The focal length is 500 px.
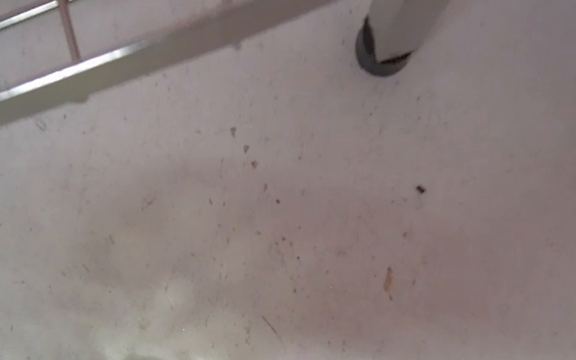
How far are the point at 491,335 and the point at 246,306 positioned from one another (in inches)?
2.95

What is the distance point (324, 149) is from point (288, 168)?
0.01 metres

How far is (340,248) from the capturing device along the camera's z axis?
0.15 metres

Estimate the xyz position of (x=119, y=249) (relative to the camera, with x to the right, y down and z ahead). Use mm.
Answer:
(-55, 21, 153)

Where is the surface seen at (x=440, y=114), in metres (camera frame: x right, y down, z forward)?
(0.043, -0.016, 0.158)

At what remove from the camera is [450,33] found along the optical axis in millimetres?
160

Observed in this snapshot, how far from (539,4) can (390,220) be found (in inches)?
2.68

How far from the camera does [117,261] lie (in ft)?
0.50

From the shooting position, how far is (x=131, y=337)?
0.498 feet

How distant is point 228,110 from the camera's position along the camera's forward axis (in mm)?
157

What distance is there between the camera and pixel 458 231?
15.6 centimetres

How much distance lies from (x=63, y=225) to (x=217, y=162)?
2.09 inches

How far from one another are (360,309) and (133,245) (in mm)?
74

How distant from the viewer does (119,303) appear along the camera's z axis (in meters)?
0.15

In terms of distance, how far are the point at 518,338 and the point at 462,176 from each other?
0.05 m

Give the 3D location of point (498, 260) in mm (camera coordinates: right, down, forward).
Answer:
(62, 24, 156)

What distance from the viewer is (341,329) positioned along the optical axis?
15.4cm

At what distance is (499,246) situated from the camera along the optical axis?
15.6 centimetres
